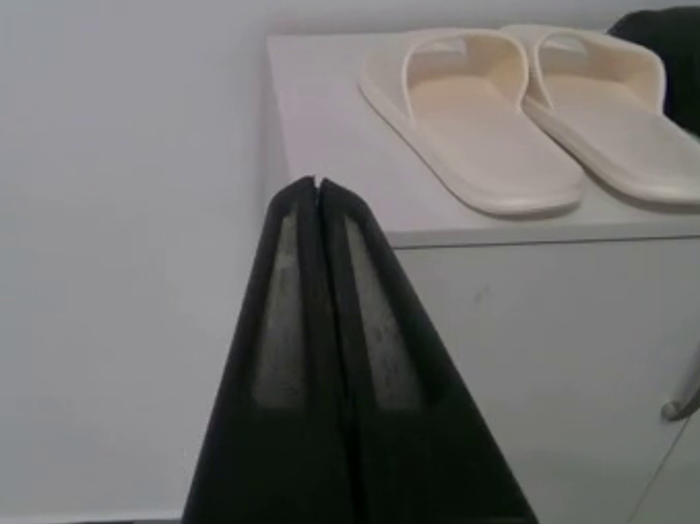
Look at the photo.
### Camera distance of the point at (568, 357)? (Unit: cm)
39.0cm

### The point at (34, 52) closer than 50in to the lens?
yep

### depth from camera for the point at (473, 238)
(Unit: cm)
32.2cm

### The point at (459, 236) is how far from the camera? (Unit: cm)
31.9cm

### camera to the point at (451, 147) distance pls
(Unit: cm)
35.3cm

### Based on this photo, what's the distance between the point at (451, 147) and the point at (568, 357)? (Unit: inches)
5.3in

